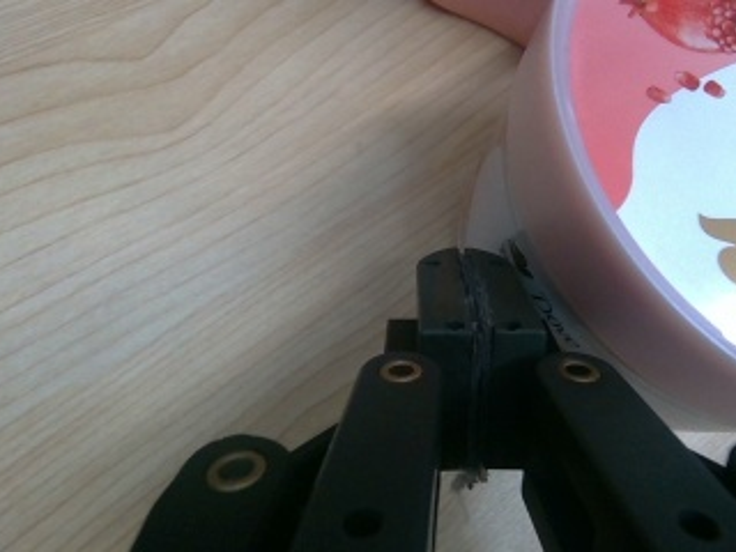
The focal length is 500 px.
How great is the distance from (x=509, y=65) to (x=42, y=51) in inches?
5.28

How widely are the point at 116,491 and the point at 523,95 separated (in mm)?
118

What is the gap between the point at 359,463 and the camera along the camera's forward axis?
0.057 m

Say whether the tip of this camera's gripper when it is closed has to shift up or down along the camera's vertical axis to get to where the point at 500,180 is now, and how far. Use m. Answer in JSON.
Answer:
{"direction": "up", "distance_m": 0.026}

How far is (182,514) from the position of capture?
5.4cm

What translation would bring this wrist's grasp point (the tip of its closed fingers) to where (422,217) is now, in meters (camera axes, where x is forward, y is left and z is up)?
(0.025, 0.005, 0.024)

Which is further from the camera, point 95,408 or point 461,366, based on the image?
point 95,408

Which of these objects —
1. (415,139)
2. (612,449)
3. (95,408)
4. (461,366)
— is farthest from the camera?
(415,139)

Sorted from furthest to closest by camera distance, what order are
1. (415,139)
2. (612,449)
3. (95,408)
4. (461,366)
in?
(415,139), (95,408), (461,366), (612,449)

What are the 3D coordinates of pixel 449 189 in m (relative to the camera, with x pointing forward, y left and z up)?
(0.140, -0.023, 0.024)

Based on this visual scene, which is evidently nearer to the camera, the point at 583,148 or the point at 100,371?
the point at 583,148

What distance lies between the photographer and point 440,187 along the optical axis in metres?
0.140

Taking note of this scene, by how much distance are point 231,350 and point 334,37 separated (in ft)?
0.319

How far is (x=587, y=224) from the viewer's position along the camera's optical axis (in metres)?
0.085

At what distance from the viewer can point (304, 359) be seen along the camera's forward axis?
0.410 feet

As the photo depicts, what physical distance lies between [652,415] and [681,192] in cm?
4.5

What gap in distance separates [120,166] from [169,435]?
0.232ft

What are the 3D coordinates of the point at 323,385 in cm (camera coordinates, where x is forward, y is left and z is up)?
(12.3, 1.1, -2.7)

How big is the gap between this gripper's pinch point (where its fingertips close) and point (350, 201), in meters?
0.045

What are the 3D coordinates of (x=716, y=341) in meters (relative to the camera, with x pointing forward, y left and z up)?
(0.076, -0.057, -0.011)

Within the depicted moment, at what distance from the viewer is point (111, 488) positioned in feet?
0.380

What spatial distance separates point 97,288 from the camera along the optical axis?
128 millimetres

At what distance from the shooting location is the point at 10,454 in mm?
117

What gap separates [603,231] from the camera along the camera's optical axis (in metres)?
0.082

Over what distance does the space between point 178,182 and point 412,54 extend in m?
0.079

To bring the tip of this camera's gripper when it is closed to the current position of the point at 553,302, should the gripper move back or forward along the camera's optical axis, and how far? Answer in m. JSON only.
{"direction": "back", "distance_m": 0.025}

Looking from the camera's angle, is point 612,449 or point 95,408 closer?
point 612,449
